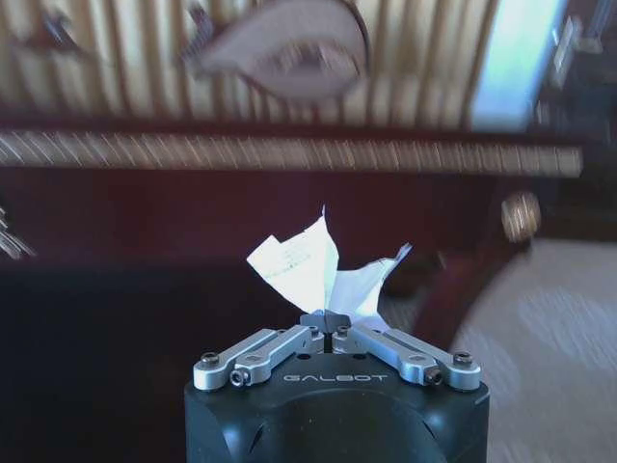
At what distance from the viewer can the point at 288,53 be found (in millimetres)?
1530

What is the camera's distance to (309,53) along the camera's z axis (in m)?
1.521
